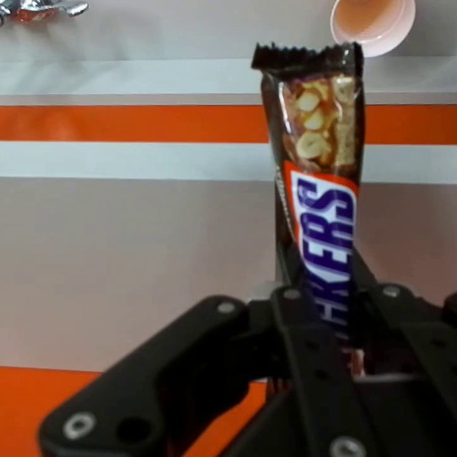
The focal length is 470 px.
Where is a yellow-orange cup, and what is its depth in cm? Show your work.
Location: (399, 28)
Edge pixels: (331, 28), (410, 28)
Span in the image = 410 - 331 = 79 px
Physical span ≈ 9.1 cm
Distance from the camera = focal length × physical span / span in the image = 470 × 9.1 / 79 = 54.1 cm
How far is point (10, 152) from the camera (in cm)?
22.0
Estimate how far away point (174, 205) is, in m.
0.213
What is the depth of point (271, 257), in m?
0.235
